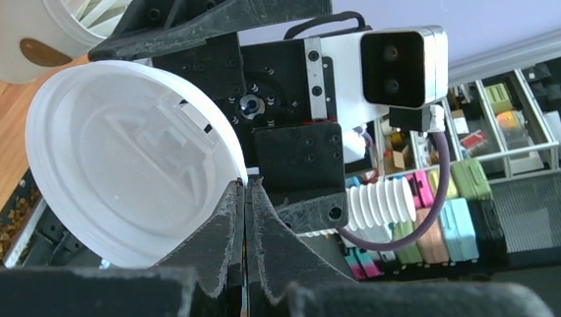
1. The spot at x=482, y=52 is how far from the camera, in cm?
That's 76.8 cm.
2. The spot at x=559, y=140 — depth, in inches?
Maybe 149.3 in.
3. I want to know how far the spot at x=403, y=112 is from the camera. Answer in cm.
Roughly 24.6 cm.
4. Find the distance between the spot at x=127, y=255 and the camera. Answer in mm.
About 177 mm.
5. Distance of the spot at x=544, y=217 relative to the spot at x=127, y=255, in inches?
Roughly 163.7 in.
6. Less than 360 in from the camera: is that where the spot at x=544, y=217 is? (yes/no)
Yes.
